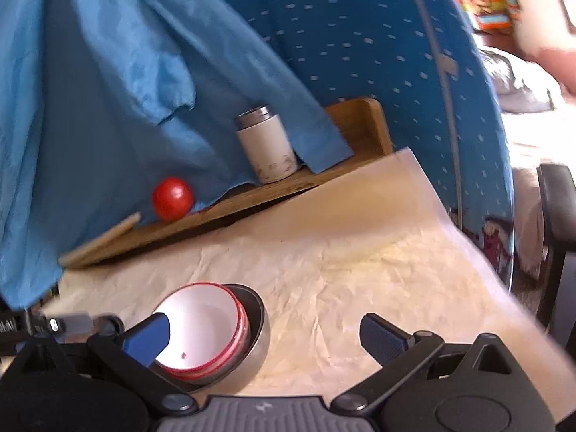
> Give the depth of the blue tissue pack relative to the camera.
Not in view.
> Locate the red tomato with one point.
[172, 199]
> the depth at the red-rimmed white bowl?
25.3 centimetres.
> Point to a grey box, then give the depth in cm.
Not in this picture.
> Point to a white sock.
Not in the image.
